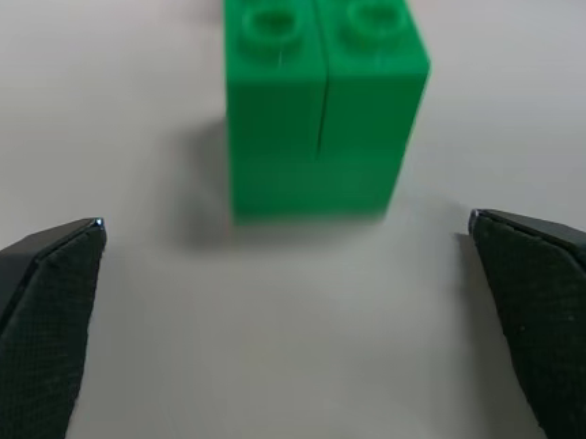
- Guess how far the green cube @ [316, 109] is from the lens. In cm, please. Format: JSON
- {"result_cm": 8.2}
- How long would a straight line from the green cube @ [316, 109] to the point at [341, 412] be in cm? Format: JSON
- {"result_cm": 4.6}
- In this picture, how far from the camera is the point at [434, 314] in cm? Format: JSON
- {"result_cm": 9.4}
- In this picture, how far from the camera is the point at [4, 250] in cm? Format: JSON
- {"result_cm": 7.6}
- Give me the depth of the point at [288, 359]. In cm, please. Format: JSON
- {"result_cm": 8.7}
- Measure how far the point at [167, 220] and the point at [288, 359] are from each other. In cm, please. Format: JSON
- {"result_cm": 3.5}
